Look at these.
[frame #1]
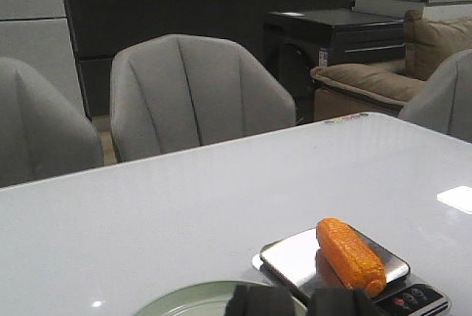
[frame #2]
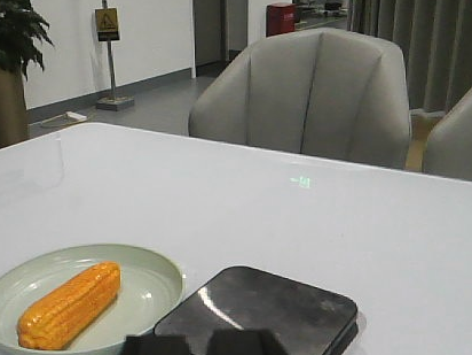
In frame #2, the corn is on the left.
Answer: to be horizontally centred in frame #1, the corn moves left.
